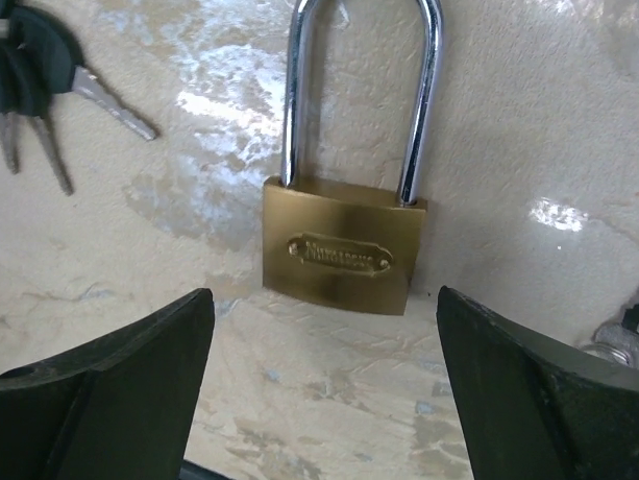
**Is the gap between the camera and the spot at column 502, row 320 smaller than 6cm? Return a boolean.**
False

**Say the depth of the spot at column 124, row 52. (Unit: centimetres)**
The distance from the camera to the spot at column 124, row 52 is 15.0cm.

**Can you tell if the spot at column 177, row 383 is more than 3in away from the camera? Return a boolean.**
True

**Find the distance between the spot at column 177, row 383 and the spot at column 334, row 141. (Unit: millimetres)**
Between the spot at column 177, row 383 and the spot at column 334, row 141, the distance is 92mm.

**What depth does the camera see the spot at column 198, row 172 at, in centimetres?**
The estimated depth of the spot at column 198, row 172 from the camera is 16.4cm.

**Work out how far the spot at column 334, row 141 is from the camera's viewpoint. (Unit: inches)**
The spot at column 334, row 141 lies at roughly 5.6in from the camera.

